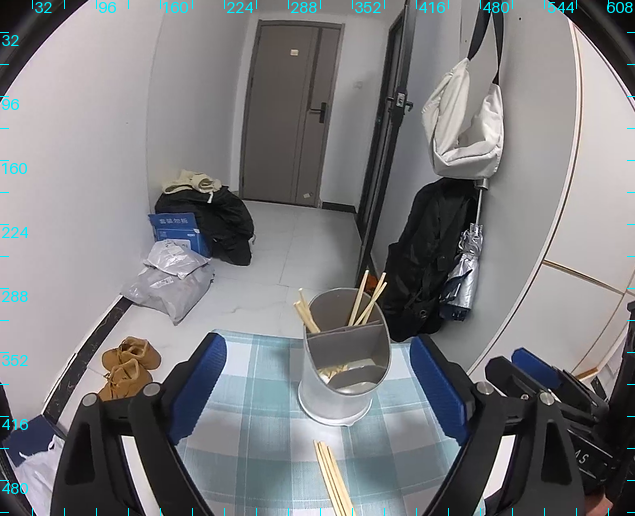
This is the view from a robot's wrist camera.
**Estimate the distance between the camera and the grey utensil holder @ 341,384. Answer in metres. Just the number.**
0.3

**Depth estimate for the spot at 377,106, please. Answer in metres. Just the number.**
2.0

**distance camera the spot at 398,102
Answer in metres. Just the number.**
0.8

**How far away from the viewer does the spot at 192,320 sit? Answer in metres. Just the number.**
1.0

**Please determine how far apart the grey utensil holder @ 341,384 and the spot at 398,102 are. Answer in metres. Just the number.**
1.0

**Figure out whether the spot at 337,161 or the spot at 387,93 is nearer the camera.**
spot at 387,93

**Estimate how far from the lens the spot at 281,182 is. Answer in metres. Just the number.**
2.5

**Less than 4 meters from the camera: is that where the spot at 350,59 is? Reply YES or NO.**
YES

